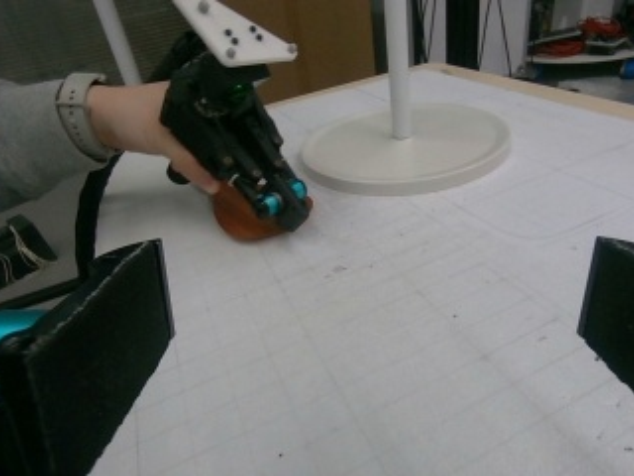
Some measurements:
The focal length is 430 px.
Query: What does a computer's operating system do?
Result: It manages the computer's hardware and lets other programs run on it.
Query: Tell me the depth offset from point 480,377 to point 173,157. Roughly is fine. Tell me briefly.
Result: 13 centimetres more distance.
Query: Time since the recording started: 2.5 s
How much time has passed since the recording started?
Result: 2.5 seconds
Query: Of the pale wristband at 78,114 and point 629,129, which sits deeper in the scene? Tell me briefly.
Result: Point 629,129, by depth.
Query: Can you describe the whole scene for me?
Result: A person's arm in a grey sleeve reaches in from the left, with a black device on the hand that is touching or holding a reddish-brown object on a white surface marked with faint grid lines. Behind it, a white pole rises from a round white base, and there is a brown panel and a cluttered shelf in the background. Two dark gripper jaws frame the view at the left and right edges.
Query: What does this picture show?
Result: It shows a hand wearing a black device over a reddish-brown object on a white tabletop, seen from between two dark gripper jaws.
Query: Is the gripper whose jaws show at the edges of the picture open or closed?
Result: It is open.
